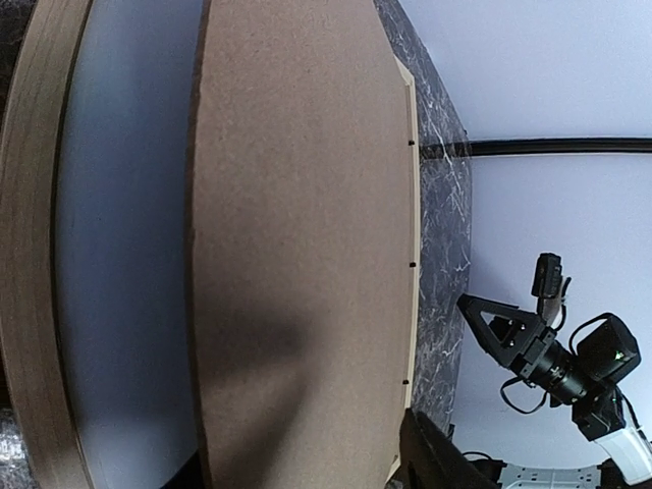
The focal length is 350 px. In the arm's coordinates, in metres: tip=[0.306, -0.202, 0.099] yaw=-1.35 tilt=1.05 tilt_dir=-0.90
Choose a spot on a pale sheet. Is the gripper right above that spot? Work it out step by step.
Pale sheet: pixel (122, 255)
Going straight down, the gripper lands at: (162, 367)
Offset right in the picture ≈ -0.015 m
Offset up in the picture ≈ 0.052 m
Picture right, in the arm's axes = (cos(yaw), sin(yaw)) = (cos(-1.35), sin(-1.35)) = (0.219, -0.976)
Picture up, in the arm's axes = (-sin(yaw), cos(yaw)) = (0.976, 0.219)
Move = offset right × picture right + offset up × picture up = -0.015 × (0.219, -0.976) + 0.052 × (0.976, 0.219) = (0.047, 0.026) m
Target = tip + move = (0.306, -0.202) + (0.047, 0.026) = (0.353, -0.176) m
Length of the move = √(0.047² + 0.026²) = 0.054 m
Lined up (within 0.02 m)? 0.054 ≥ 0.02, so no
